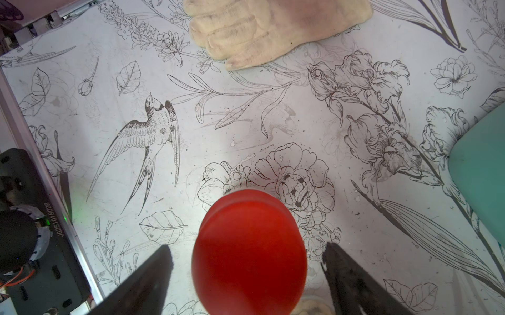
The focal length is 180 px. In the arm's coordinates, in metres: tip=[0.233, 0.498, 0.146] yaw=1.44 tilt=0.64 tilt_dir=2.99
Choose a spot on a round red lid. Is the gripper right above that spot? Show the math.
Round red lid: at (248, 259)
Going straight down, the gripper lands at: (249, 255)
Error right in the picture: about -0.001 m
Error up in the picture: about -0.001 m
Picture right, in the arm's axes = (cos(yaw), sin(yaw)) = (cos(1.44), sin(1.44)) = (0.130, 0.991)
Picture up, in the arm's axes = (-sin(yaw), cos(yaw)) = (-0.991, 0.130)
Move = error right * picture right + error up * picture up = -0.001 * (0.130, 0.991) + (-0.001) * (-0.991, 0.130) = (0.001, -0.001) m
Goal = tip + move = (0.233, 0.498) + (0.001, -0.001) = (0.234, 0.497) m
Length of the move = sqrt(0.001^2 + (-0.001)^2) = 0.001 m
Lined up (within 0.02 m)? 0.001 < 0.02, so yes
